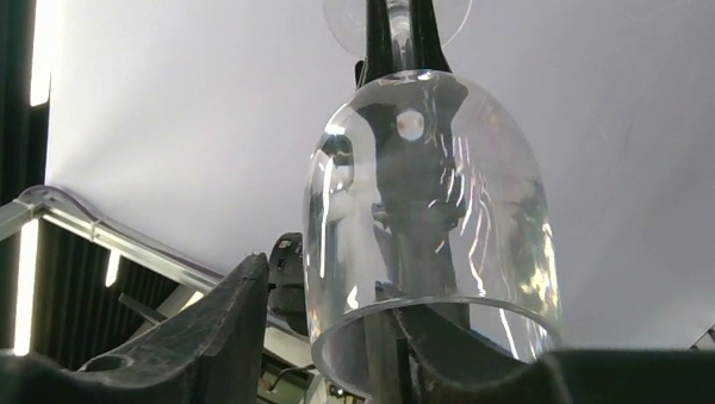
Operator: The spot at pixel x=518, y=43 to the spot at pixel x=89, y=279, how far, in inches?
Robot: 140.3 in
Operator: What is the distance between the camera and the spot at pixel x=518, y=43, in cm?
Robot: 56.1 cm
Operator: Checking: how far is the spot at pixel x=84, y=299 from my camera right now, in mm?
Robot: 3435 mm
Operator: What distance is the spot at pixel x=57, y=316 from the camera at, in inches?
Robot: 126.1 in
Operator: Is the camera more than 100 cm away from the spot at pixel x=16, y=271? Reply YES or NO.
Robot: YES
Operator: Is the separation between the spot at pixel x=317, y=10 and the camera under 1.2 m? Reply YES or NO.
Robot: YES
